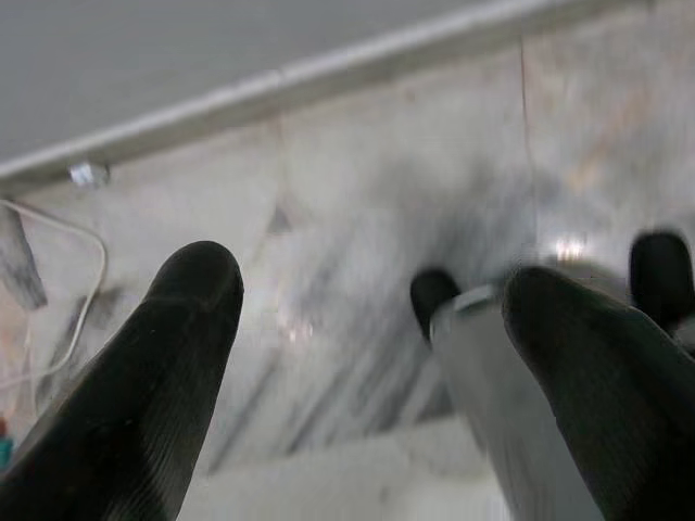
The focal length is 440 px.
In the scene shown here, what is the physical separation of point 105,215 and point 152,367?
0.72 meters

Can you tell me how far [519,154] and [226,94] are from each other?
39.9cm

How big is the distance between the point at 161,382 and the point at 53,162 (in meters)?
0.69

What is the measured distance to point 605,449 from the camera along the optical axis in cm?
6.8

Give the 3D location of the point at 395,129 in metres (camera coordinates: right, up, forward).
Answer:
(0.061, 0.186, 0.623)

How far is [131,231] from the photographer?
67.4 cm

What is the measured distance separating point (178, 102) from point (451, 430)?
1.878 ft

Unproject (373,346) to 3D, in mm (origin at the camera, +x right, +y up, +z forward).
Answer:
(29, -123, 637)

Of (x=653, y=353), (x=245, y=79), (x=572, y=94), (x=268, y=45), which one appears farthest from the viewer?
(x=572, y=94)

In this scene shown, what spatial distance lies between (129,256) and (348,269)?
13.38 inches

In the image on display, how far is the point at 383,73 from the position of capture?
0.59m

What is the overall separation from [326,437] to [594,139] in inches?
22.30

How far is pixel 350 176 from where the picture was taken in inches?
24.90

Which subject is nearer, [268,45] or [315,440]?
[268,45]

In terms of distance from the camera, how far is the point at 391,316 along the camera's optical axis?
63.3 centimetres

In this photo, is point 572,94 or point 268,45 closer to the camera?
point 268,45

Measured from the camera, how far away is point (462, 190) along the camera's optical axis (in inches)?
24.31

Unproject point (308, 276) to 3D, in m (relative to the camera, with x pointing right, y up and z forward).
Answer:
(-0.064, -0.022, 0.644)

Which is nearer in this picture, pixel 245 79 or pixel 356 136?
pixel 245 79

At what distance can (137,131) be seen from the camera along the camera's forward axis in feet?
1.90

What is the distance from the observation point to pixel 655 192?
59.2cm

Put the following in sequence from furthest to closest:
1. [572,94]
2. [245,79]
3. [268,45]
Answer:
[572,94] > [245,79] > [268,45]

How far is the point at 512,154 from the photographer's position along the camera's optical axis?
0.61 meters
